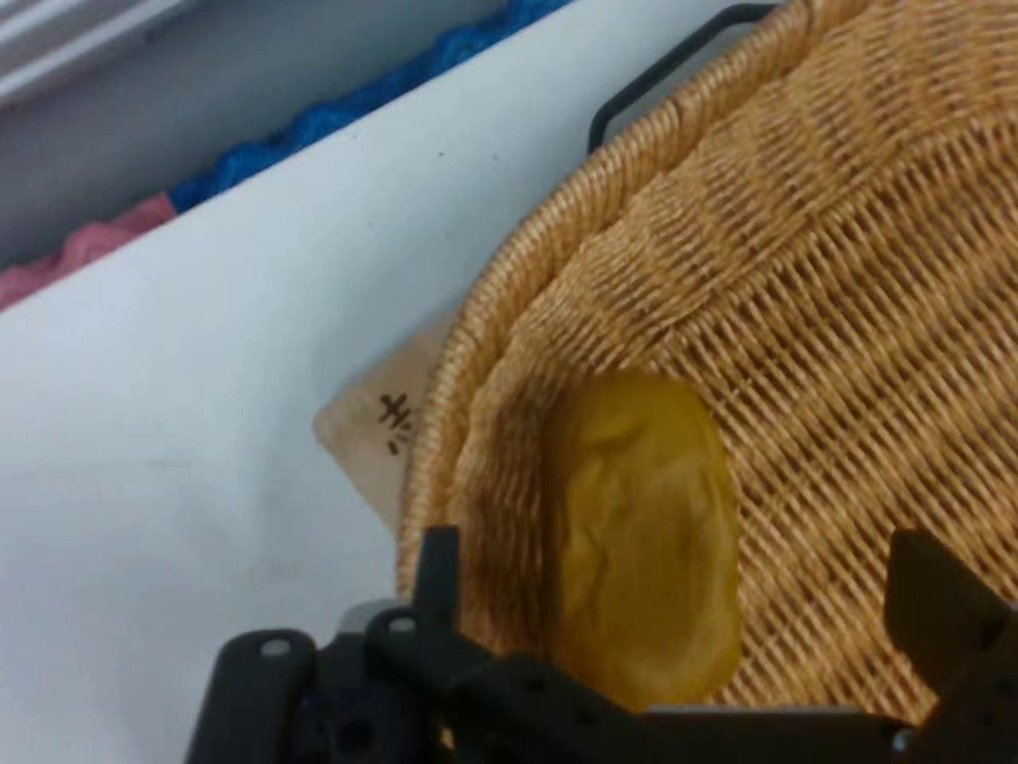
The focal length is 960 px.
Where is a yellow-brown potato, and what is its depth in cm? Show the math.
Location: (643, 535)
Opposite edges: (548, 543), (735, 537)
Apparent size = √((735 - 548)² + (543 - 537)²) = 187 px
True size ≈ 4.8 cm
Distance from the camera = focal length · true size / apparent size = 960 · 4.8 / 187 = 24.6 cm
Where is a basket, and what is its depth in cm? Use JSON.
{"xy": [858, 239], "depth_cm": 31.3}
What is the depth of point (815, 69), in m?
0.284
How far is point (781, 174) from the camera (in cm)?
30.5
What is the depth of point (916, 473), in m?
0.300
